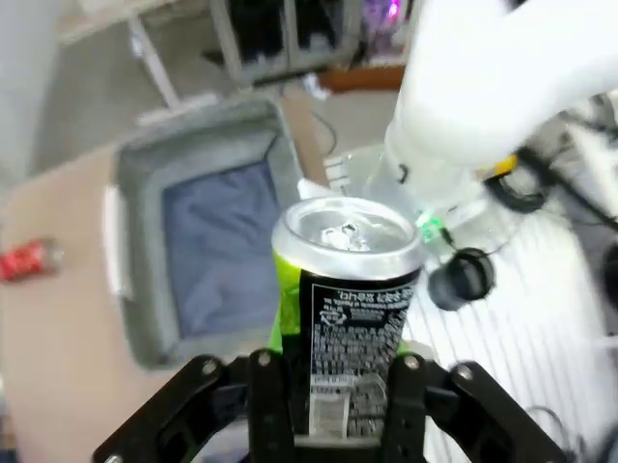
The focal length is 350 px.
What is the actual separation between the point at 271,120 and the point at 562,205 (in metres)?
0.622

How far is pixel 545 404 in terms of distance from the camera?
18.74 inches

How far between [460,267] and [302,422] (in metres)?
0.448

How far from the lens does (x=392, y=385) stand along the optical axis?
3.87 inches

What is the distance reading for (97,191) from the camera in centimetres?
48.9

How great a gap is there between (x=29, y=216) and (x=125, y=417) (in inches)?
15.28

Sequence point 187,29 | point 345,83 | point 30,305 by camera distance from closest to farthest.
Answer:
1. point 30,305
2. point 345,83
3. point 187,29

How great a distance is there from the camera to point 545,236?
0.591m

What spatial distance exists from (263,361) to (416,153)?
0.356 meters

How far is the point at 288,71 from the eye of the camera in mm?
1552

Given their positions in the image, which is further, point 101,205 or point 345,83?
point 345,83

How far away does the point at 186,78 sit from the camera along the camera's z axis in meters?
1.646

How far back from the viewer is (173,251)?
1.462 ft

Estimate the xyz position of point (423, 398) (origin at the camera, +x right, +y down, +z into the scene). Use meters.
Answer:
(0.032, 0.046, 0.089)

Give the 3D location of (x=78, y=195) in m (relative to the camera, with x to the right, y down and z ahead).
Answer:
(-0.380, -0.068, 0.489)

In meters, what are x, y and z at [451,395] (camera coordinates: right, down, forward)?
(0.044, 0.050, 0.096)

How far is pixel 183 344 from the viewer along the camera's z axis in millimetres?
393

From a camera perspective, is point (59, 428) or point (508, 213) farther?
point (508, 213)

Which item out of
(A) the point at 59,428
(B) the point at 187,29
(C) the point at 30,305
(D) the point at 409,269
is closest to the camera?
(D) the point at 409,269

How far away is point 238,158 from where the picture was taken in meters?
0.478

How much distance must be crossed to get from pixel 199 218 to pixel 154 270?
0.093 metres

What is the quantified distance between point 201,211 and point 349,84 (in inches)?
52.83

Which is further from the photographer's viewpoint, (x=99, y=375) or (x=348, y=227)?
(x=99, y=375)
